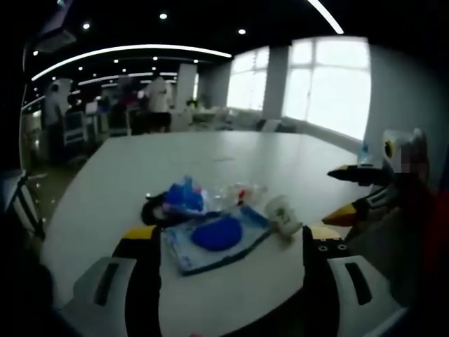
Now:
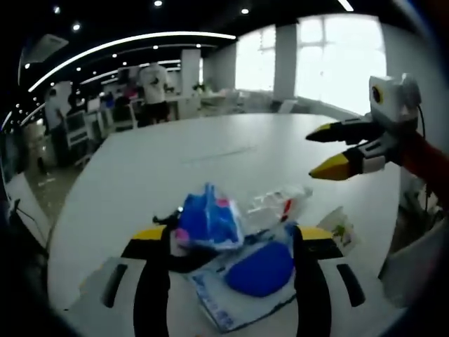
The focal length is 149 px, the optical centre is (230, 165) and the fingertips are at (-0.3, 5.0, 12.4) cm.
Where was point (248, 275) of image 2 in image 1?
[208, 236]
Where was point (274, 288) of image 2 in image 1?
[225, 247]
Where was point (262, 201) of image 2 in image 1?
[224, 188]
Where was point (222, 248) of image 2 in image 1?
[191, 213]
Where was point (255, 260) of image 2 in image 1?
[214, 227]
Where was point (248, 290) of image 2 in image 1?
[205, 245]
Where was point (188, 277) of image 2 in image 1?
[165, 230]
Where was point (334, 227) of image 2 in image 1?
[276, 209]
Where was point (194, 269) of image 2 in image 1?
[170, 226]
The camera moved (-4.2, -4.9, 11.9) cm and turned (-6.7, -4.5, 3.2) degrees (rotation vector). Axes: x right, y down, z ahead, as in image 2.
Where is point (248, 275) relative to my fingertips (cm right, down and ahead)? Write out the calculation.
Same point in image 1: (208, 236)
Lens distortion: too large to triangulate
Estimated depth ~ 16.8 cm
Right of the camera ~ 2.6 cm
Down from the camera ~ 15.7 cm
Offset = (right, down, depth) - fingertips = (2.6, 15.7, 16.8) - (-0.3, 5.0, 12.4) = (2.9, 10.7, 4.4) cm
Is that point where the fingertips would close? no
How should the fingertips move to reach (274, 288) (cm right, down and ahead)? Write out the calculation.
Same point in image 1: (225, 247)
Lens distortion: too large to triangulate
Estimated depth ~ 14.5 cm
Right of the camera ~ 6.1 cm
Down from the camera ~ 17.0 cm
Offset = (right, down, depth) - fingertips = (6.1, 17.0, 14.5) - (-0.3, 5.0, 12.4) = (6.4, 12.0, 2.1) cm
Is that point where the fingertips would close? no
